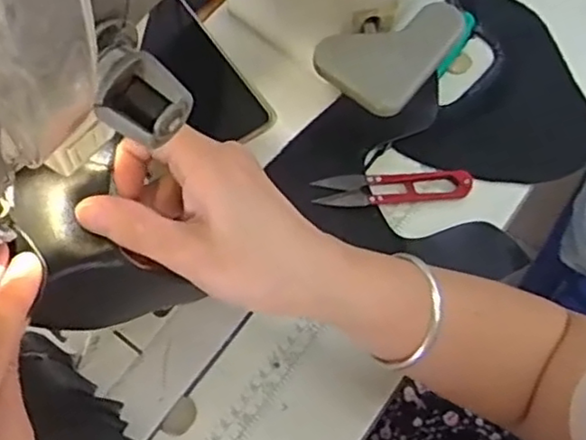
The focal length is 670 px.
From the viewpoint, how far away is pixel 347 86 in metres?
0.44

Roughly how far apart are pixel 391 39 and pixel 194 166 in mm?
221

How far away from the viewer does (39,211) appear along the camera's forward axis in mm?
292

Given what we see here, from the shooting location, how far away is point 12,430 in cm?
26.8

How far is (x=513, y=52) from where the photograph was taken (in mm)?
536

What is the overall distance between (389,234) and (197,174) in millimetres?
231

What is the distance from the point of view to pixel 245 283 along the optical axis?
0.30m

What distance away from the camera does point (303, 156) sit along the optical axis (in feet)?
1.68

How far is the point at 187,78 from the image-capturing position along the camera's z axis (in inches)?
20.99

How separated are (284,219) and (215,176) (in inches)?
1.52

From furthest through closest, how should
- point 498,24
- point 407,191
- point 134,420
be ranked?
point 498,24
point 407,191
point 134,420

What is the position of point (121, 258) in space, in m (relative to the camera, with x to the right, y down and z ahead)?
(-0.076, 0.017, 0.297)

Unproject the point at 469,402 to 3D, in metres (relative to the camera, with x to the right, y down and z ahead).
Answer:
(0.104, 0.108, 0.398)

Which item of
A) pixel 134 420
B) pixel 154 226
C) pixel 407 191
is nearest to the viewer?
pixel 154 226

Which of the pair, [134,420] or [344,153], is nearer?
[134,420]

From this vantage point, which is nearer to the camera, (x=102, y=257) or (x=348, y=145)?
(x=102, y=257)

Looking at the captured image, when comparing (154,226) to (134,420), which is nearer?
(154,226)

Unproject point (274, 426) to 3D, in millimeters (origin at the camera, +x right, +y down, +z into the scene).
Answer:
(-12, 134, 437)

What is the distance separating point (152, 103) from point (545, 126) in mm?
407

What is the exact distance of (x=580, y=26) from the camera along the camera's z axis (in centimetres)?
62.9

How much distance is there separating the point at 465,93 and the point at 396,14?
0.342ft

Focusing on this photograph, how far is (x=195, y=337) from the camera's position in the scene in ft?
1.49

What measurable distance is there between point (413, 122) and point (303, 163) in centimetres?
9.0
